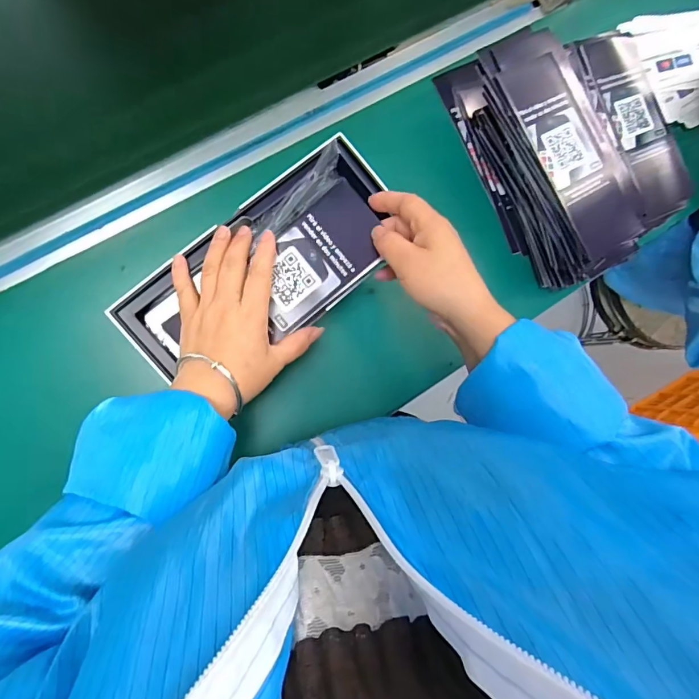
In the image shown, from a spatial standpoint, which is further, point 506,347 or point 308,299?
point 308,299

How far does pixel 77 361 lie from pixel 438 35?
53.6cm

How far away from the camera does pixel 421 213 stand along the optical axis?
13.33 inches

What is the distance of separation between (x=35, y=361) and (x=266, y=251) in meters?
0.282

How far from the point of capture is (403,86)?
49.9 centimetres

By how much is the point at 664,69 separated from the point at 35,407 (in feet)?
2.706

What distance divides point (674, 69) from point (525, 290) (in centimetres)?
33.5

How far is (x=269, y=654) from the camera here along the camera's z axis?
0.442ft

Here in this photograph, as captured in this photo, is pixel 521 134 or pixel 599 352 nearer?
pixel 521 134

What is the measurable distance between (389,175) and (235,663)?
1.578ft

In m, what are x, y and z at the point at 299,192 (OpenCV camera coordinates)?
(-0.045, -0.140, 0.401)

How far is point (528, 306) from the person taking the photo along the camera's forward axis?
21.62 inches

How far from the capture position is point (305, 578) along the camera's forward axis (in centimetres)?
17.6

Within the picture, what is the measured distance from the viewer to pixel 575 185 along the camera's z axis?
439 millimetres

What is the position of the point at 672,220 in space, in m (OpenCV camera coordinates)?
(0.404, -0.161, 0.564)

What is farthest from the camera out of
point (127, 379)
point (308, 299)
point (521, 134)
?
point (127, 379)

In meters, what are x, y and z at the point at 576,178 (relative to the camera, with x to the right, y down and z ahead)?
(0.221, -0.167, 0.440)

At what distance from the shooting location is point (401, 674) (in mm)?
142

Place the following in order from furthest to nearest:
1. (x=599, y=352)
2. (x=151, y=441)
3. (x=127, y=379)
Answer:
(x=599, y=352) → (x=127, y=379) → (x=151, y=441)

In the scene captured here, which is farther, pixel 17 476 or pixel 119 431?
pixel 17 476

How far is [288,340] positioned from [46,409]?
0.935ft

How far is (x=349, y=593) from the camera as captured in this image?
17.6 cm

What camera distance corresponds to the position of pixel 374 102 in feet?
1.626
